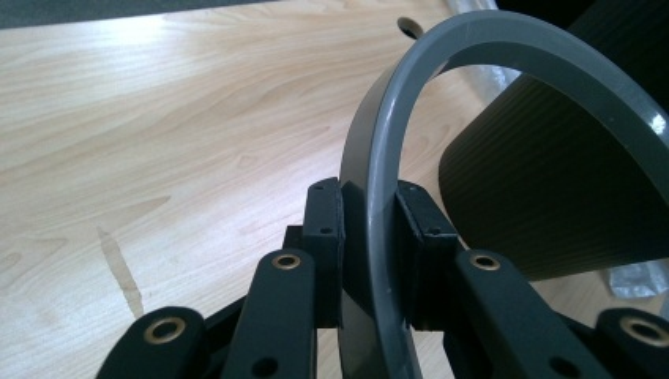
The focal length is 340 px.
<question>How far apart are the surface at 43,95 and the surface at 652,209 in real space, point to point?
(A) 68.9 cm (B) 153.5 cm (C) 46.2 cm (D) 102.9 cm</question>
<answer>(C)</answer>
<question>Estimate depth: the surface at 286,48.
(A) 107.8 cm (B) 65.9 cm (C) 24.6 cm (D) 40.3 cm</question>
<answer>(D)</answer>
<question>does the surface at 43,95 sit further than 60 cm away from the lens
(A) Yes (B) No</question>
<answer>(B)</answer>
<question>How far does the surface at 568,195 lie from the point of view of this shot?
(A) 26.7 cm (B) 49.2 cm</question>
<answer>(A)</answer>
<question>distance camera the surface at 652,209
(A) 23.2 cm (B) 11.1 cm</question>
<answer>(A)</answer>
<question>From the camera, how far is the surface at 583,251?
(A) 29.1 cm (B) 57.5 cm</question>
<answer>(A)</answer>
